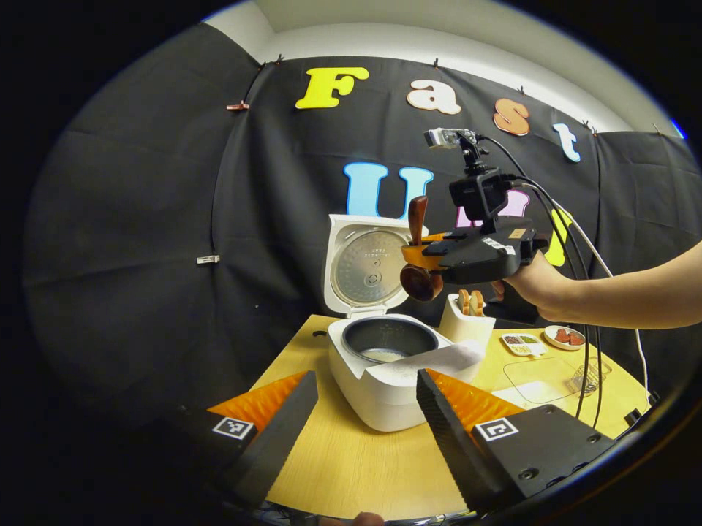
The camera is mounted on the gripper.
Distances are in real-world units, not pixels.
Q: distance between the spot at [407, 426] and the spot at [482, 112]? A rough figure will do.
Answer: 125 centimetres.
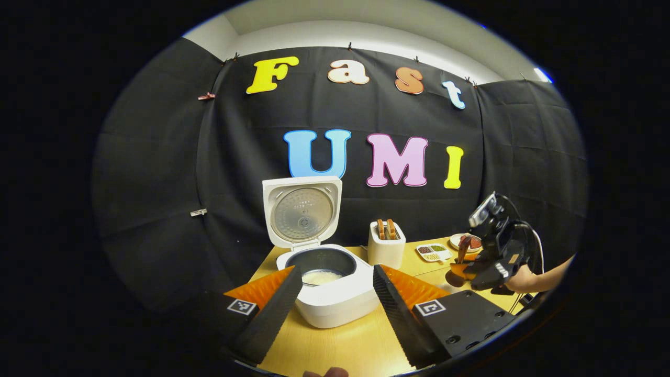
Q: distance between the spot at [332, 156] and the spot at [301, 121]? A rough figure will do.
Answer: 26 centimetres.
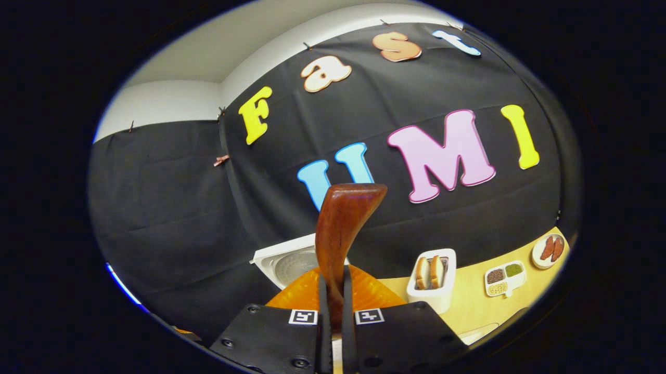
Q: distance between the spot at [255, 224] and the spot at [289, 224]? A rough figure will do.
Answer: 20 centimetres.
